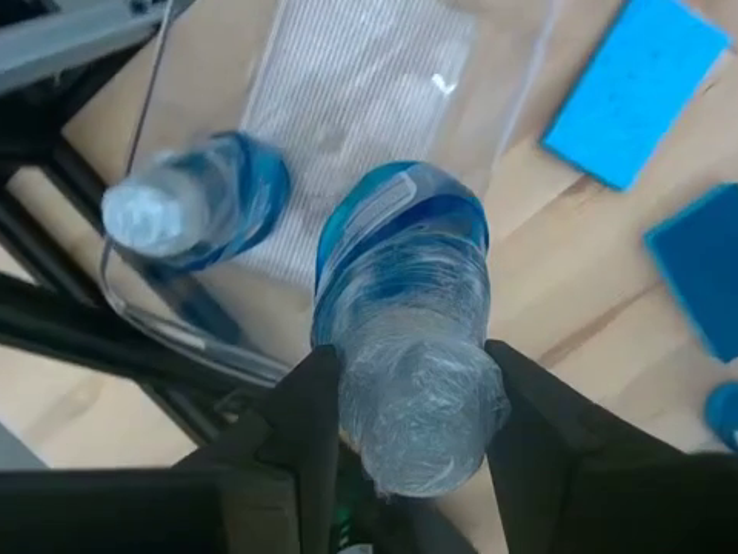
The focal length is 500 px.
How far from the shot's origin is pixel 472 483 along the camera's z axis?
14.65 inches

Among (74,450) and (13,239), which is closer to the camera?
(13,239)

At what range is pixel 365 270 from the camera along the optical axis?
0.377ft

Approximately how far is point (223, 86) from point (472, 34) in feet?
0.522

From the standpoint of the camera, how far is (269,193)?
0.269 m

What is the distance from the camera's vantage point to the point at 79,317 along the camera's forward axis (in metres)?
0.212

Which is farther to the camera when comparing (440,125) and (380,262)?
(440,125)

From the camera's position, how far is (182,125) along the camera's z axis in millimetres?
318

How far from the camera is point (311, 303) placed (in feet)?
1.132

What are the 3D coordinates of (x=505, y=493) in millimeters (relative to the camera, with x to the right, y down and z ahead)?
(23, 36, 82)

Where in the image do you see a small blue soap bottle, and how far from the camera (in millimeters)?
[405,285], 106 millimeters

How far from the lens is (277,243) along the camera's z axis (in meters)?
0.334

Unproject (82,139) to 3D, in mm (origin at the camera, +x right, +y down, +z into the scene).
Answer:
(-190, -91, 323)

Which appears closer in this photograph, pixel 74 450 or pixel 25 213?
pixel 25 213

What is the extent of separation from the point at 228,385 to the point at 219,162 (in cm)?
12.9

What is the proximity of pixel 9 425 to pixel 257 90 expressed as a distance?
1.006 ft

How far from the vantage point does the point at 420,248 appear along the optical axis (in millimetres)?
118

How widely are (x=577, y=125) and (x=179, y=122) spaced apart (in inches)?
9.84
